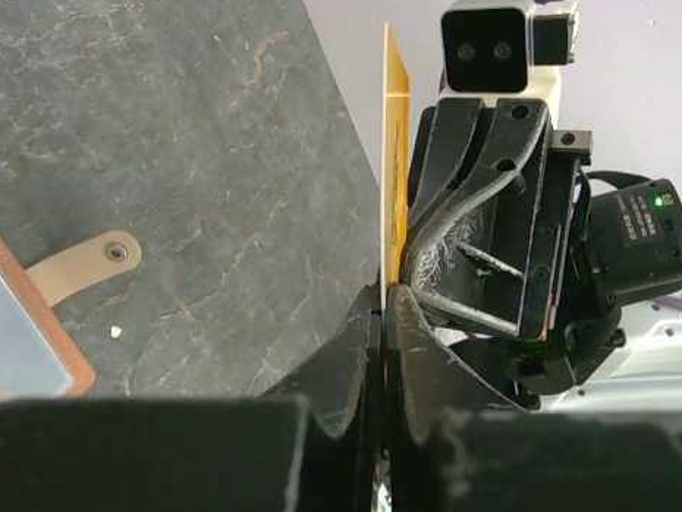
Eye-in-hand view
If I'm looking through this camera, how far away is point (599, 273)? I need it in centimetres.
29.5cm
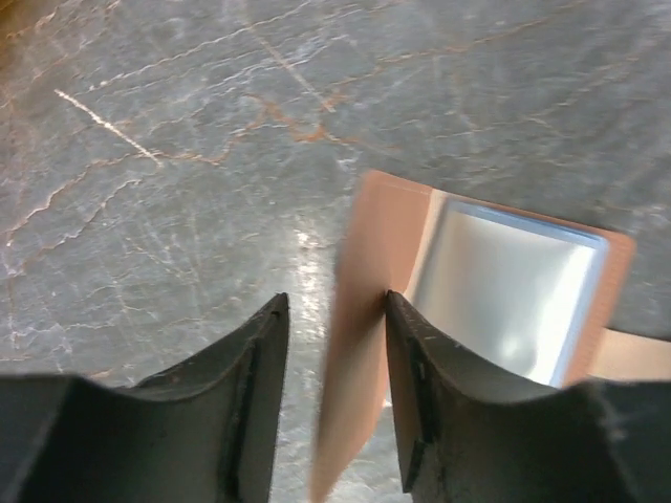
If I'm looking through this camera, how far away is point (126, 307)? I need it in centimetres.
21.5cm
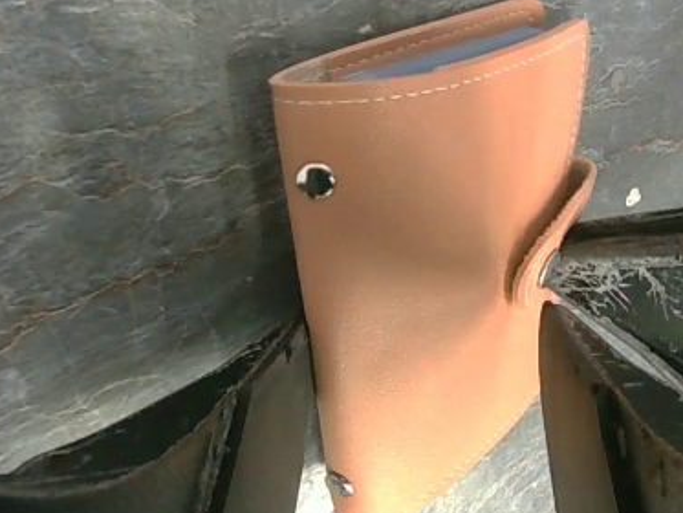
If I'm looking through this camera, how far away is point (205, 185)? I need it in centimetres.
12.9cm
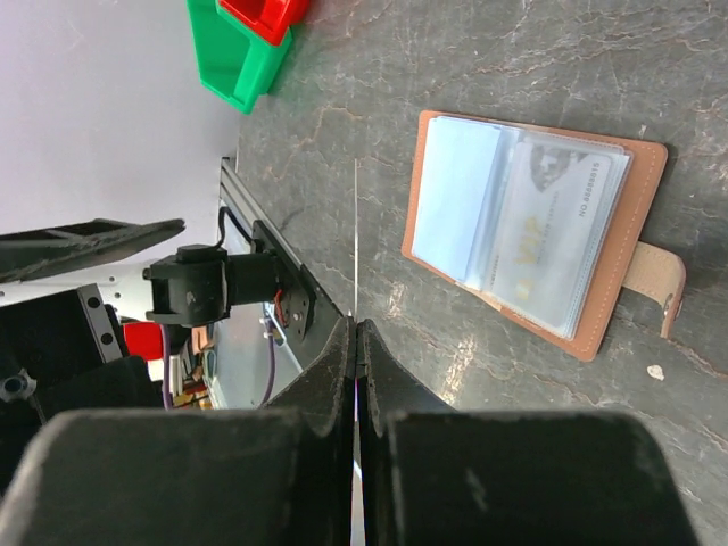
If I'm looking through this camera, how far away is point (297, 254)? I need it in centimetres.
52.6cm
